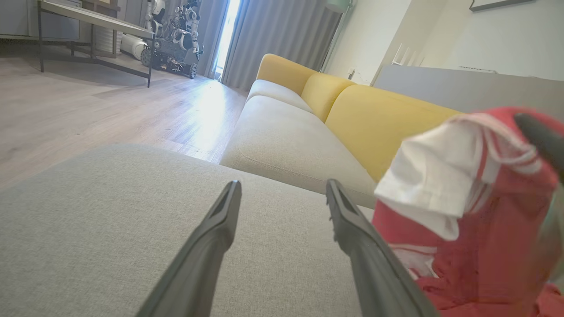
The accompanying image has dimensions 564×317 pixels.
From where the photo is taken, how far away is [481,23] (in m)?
1.233

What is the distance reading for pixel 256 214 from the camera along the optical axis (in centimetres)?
33.8

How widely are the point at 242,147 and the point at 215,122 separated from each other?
122.8 centimetres

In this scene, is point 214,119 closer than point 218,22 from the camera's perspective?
Yes

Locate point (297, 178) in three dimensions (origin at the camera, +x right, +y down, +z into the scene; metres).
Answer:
(0.047, 0.031, 0.648)

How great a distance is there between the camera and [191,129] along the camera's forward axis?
1.471m

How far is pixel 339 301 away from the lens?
0.250 meters

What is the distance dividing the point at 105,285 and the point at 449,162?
31.2 centimetres

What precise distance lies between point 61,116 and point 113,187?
3.892ft

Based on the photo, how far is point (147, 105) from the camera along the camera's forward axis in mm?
1571

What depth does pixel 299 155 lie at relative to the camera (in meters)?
0.711

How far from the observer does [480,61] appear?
118.6 cm

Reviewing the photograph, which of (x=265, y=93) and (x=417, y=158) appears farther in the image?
(x=265, y=93)

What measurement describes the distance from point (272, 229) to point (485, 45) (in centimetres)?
168.3

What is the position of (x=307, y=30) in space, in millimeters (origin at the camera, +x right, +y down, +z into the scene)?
(387, -2126, 3268)

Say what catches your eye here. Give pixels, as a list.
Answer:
- yellow-backed sofa (309, 132)
- garment (475, 211)

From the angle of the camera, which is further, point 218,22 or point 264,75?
point 218,22

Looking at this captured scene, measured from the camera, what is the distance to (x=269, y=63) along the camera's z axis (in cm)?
274.2
